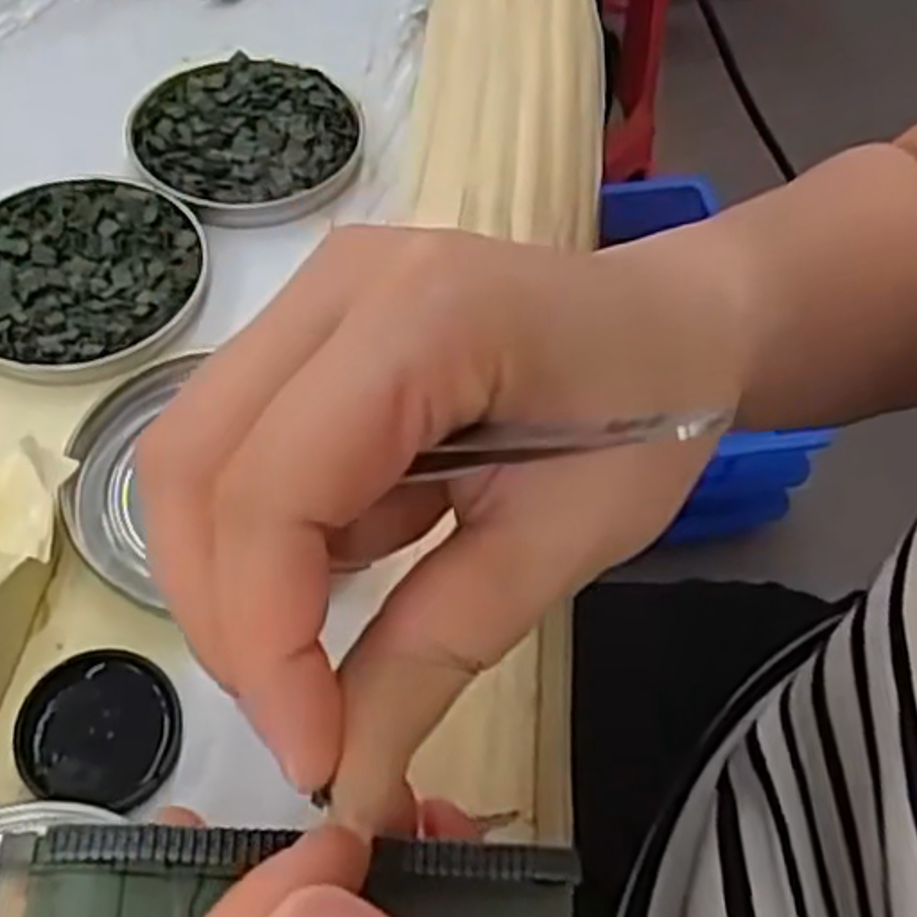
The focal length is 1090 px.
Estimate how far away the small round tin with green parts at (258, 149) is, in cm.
37.0
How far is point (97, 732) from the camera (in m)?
0.243
